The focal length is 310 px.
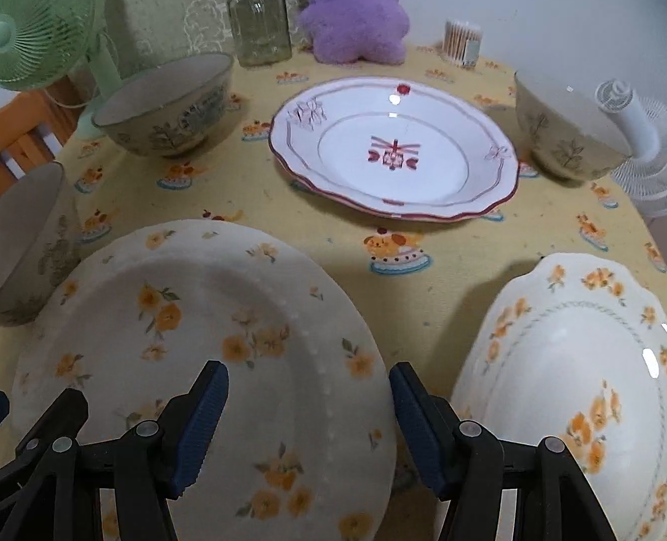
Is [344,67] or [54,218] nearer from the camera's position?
[54,218]

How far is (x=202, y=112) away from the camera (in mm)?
187

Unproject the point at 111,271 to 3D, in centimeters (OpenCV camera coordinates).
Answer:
(-12.0, -0.1, 13.7)

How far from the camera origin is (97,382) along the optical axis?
4.88 inches

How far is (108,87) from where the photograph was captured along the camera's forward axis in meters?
0.280

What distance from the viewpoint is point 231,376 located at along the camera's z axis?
0.133 m

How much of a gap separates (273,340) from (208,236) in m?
0.062

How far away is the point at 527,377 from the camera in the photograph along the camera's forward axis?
0.125 m

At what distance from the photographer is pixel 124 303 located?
14.0cm

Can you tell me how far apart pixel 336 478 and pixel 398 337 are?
0.078 metres

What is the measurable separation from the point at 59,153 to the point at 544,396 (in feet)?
1.823

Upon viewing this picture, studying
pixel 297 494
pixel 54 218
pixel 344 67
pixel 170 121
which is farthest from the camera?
pixel 344 67

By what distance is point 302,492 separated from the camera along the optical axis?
9.3cm

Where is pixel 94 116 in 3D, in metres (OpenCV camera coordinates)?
(-0.191, -0.132, 0.173)

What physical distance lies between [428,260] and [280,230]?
9.0cm

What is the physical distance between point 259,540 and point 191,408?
0.066m

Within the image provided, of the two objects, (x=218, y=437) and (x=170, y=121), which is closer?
(x=218, y=437)

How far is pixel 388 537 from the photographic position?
0.098 meters

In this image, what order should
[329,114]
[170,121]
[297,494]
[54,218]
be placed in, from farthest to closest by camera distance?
[329,114] → [170,121] → [54,218] → [297,494]

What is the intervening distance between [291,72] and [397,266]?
289mm

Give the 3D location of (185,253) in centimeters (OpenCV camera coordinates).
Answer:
(-7.4, -0.9, 14.2)

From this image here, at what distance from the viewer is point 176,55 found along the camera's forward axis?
0.361 m

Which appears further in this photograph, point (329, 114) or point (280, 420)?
point (329, 114)
